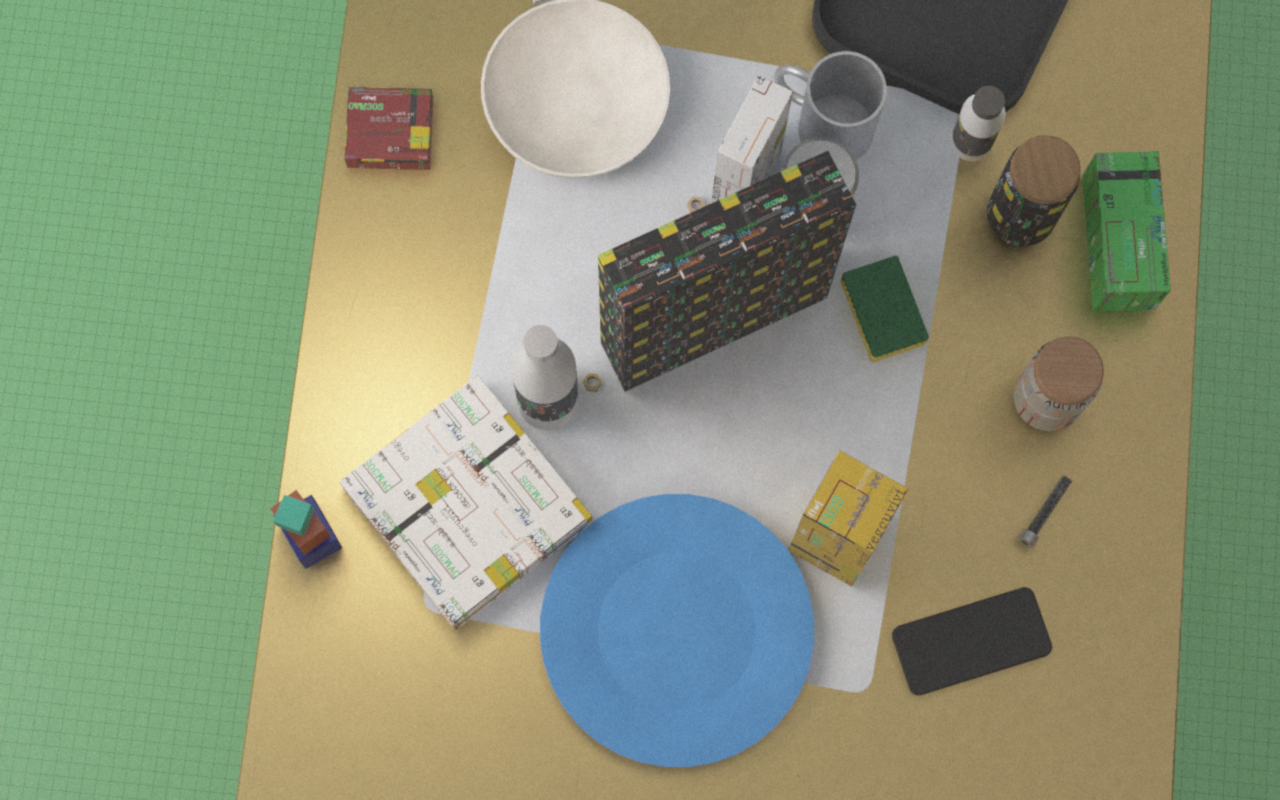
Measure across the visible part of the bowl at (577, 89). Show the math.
True size ≈ 18.7 cm
Endpoints: (481, 89), (669, 89)
Size in the image = 669 - 481 = 188 px
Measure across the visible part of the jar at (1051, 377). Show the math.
True size ≈ 6.8 cm
Endpoints: (1031, 360), (1086, 407)
Size in the image = √((1086 - 1031)² + (407 - 360)²) = 72 px
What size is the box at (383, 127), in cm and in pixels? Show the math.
True size ≈ 8.5 cm
Endpoints: (346, 126), (431, 130)
Size in the image = √((431 - 346)² + (130 - 126)²) = 85 px
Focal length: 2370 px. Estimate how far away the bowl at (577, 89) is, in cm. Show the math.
Depth = focal length × true size / size in the image = 2370 × 18.7 / 188 = 235.7 cm
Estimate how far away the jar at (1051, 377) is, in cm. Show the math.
Depth = focal length × true size / size in the image = 2370 × 6.8 / 72 = 223.8 cm
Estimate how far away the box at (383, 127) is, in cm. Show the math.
Depth = focal length × true size / size in the image = 2370 × 8.5 / 85 = 237.0 cm
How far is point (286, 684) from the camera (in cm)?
226.2
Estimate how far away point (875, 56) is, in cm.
241.0
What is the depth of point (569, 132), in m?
2.387
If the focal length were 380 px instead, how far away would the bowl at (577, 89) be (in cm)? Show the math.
Depth = focal length × true size / size in the image = 380 × 18.7 / 188 = 37.8 cm
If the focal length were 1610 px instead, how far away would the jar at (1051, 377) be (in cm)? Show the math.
Depth = focal length × true size / size in the image = 1610 × 6.8 / 72 = 152.1 cm
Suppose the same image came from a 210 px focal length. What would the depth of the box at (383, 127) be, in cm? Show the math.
Depth = focal length × true size / size in the image = 210 × 8.5 / 85 = 21.0 cm
